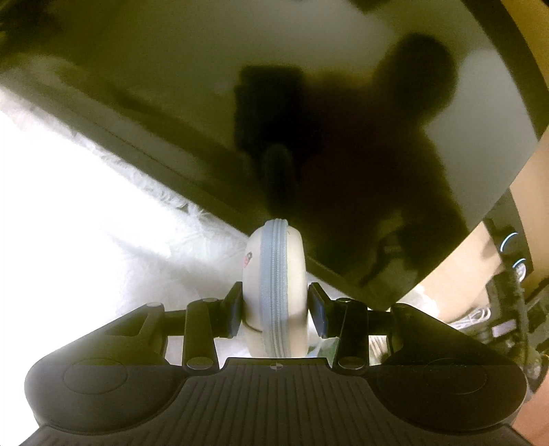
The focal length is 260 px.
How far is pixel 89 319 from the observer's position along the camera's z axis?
161 mm

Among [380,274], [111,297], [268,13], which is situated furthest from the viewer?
[380,274]

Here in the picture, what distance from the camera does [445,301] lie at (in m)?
0.57

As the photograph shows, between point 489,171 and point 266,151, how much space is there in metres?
0.25

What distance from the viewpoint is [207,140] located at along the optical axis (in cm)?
22.5

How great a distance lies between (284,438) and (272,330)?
75mm

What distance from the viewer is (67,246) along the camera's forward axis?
0.17 m

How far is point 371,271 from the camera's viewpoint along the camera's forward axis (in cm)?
31.2

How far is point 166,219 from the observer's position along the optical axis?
0.860 ft

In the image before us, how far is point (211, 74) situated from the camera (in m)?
0.19

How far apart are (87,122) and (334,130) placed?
0.26 metres

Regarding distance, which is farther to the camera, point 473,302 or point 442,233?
point 473,302

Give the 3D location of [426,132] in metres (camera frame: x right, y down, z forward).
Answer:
(0.140, -0.088, 0.202)

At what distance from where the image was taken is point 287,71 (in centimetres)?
18.4

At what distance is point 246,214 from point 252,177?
0.04 m

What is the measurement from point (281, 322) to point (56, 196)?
23.9 cm

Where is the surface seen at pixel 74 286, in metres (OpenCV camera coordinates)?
(-0.171, 0.051, 0.165)

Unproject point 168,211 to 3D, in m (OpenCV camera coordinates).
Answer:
(-0.120, -0.017, 0.268)

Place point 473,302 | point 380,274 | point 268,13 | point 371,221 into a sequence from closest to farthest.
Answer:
point 268,13
point 371,221
point 380,274
point 473,302

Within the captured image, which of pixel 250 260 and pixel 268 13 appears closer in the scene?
pixel 250 260

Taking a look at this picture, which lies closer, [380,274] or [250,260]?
[250,260]

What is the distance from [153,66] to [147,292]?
0.670 ft

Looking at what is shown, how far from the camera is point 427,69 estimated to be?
0.547 feet
